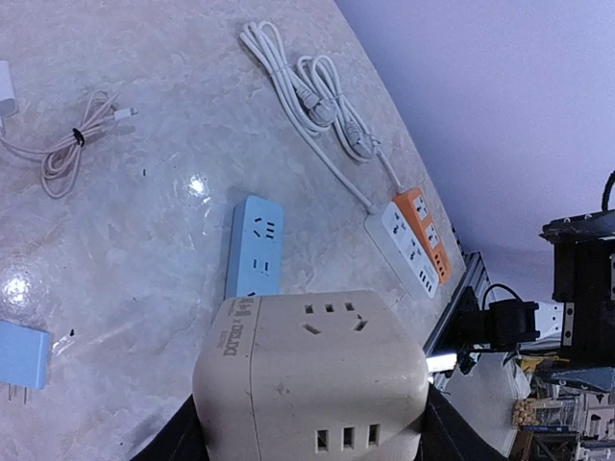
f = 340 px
Can you tell how far the point at column 532, row 181 is from the camera? Give it in centimeters. about 55.6 cm
Can you tell how far the point at column 504, row 33 is from the camera? Give it in centimeters. about 46.5 cm
Can you tell how far the point at column 191, row 74 is from the camera? Give it in centimeters. about 32.8 cm
Can you tell how far the point at column 62, row 60 is from the camera? Give it in centimeters. about 23.3 cm
Can you tell how far the point at column 96, row 439 is from the camera? Give it in centimeters. about 19.6 cm
Can you tell how far the point at column 282, row 103 is from the camera? Give it in centimeters. about 40.1 cm
